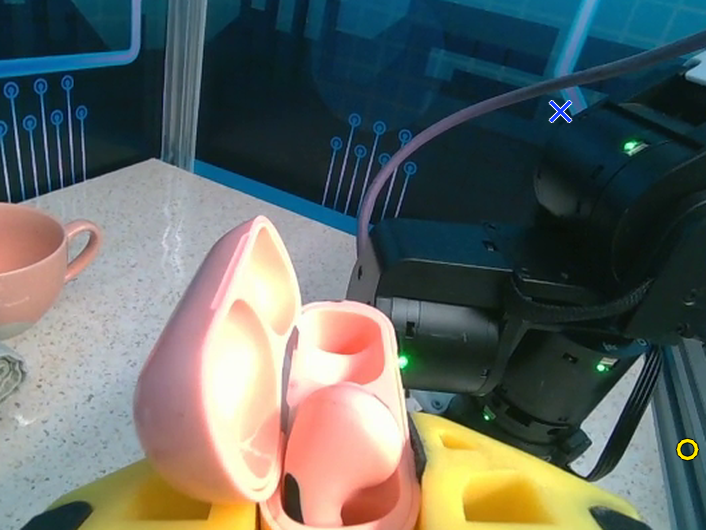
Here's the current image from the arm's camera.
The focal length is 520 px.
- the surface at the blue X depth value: 24 inches
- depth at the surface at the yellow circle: 19 inches
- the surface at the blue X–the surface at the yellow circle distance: 15 inches
